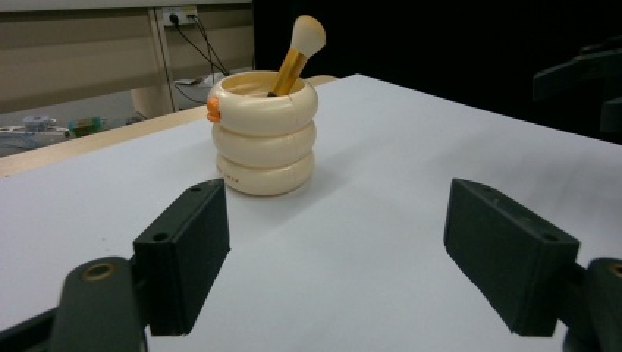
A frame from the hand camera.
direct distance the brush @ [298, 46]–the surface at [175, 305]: 11 in
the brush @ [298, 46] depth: 12 in
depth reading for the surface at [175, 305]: 3 in
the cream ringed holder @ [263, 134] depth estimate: 11 in
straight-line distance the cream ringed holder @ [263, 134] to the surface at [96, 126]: 75 in
